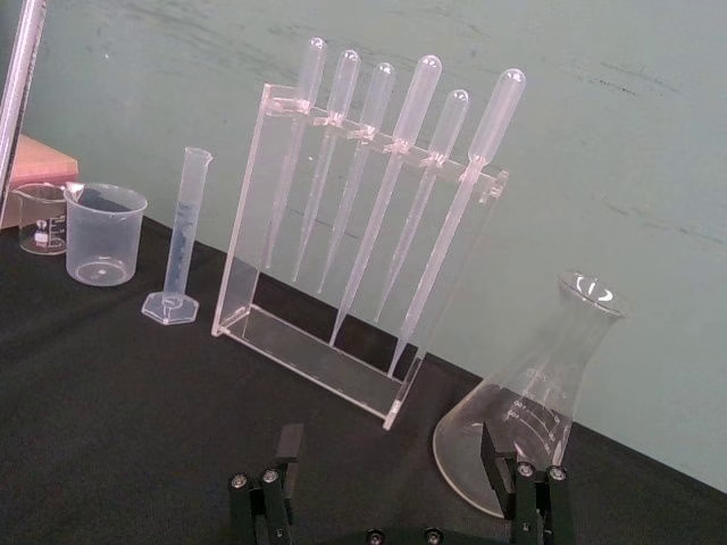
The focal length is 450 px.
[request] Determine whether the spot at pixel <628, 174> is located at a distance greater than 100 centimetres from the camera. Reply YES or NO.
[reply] NO.
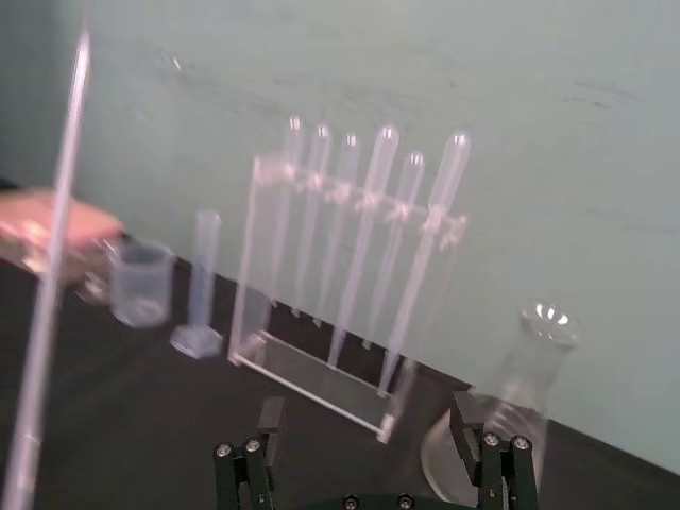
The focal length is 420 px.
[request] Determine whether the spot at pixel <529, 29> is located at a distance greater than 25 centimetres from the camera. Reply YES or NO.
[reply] YES.
